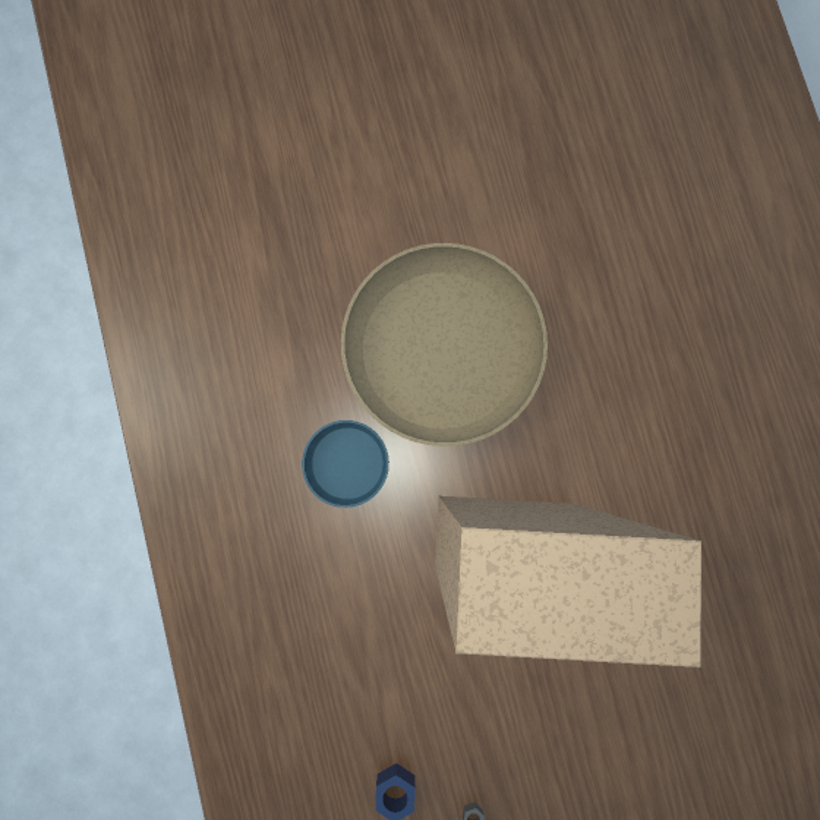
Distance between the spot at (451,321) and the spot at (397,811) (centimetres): 33.3
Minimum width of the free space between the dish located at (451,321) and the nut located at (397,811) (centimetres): 21.8
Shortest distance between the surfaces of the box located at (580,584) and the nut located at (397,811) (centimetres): 13.5
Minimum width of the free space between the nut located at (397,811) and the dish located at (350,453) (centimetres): 17.7
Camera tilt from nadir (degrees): 5
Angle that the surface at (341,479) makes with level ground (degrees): 0
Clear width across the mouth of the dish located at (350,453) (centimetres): 5.7
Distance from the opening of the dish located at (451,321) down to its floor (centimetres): 2.3
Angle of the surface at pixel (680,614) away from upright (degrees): 90
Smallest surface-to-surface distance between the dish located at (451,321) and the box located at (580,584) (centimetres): 3.5
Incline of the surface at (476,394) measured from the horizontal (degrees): 0
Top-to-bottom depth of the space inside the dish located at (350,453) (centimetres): 1.2
